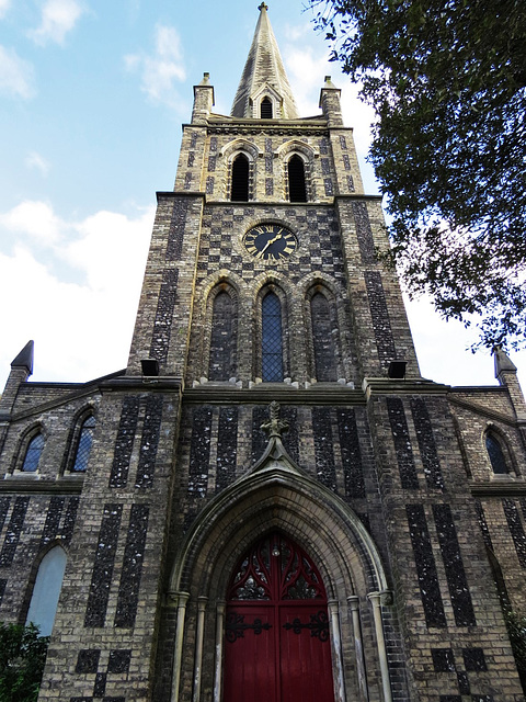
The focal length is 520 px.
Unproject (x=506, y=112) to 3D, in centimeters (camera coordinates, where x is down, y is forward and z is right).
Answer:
(-369, 809, 378)

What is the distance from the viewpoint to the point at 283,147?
1780 cm

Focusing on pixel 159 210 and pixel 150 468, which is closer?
pixel 150 468

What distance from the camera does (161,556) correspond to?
28.7 ft

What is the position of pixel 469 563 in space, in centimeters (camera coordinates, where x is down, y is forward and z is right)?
(357, 879, 348)

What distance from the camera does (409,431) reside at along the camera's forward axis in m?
10.3

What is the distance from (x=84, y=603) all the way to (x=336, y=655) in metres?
4.26

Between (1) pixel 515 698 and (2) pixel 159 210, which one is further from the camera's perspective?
(2) pixel 159 210

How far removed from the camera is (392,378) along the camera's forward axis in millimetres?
11070

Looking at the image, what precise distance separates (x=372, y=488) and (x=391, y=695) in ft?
10.9

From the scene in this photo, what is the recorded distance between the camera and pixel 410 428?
10336 mm

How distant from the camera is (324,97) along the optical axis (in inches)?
782

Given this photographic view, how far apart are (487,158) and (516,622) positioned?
28.1 ft

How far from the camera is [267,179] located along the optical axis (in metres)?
16.5

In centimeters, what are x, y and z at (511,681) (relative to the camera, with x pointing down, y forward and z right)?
(491, 776, 369)

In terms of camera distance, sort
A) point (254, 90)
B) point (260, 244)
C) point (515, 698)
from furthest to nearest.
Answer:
point (254, 90), point (260, 244), point (515, 698)

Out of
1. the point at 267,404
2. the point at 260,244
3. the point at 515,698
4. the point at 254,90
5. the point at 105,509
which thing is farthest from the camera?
the point at 254,90

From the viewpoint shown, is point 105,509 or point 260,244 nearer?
point 105,509

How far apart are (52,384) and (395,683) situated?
13.0 m

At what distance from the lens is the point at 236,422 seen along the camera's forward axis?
10.8 meters

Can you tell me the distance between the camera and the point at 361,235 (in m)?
14.1

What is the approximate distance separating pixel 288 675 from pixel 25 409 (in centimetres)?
1089

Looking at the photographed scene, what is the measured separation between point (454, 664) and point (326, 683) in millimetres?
2248
